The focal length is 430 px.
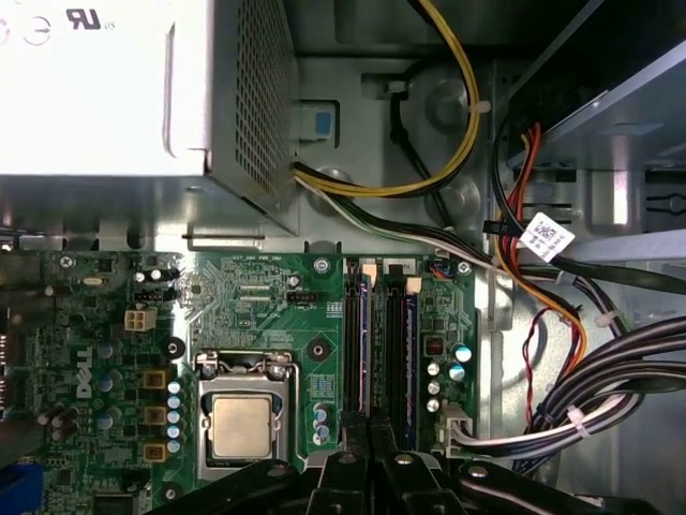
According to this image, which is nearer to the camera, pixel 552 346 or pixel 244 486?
pixel 244 486

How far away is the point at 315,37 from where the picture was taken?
0.691ft

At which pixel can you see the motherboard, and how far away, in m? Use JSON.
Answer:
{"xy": [258, 291], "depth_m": 0.218}

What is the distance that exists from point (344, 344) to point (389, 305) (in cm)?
3.0

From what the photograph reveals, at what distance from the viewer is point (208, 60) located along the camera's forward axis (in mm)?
78

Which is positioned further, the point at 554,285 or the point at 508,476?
the point at 554,285

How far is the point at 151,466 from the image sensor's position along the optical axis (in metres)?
0.217

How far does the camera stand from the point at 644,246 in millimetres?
112

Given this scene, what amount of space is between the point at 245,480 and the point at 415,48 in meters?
0.213

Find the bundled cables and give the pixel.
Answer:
(600, 366)

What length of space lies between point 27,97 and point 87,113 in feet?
0.039

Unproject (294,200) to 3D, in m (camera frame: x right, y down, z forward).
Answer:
(-0.023, -0.030, 0.207)

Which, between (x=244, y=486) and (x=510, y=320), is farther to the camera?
(x=510, y=320)

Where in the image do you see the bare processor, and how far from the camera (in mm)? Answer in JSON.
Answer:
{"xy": [241, 424], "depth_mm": 211}

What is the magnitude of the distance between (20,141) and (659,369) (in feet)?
0.621

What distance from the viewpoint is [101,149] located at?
7.8 centimetres

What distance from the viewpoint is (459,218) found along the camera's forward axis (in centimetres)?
22.7

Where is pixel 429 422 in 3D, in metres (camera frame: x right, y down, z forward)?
(0.043, 0.079, 0.209)

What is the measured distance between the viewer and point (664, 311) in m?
0.234

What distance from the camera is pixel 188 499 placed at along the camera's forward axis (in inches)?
3.51
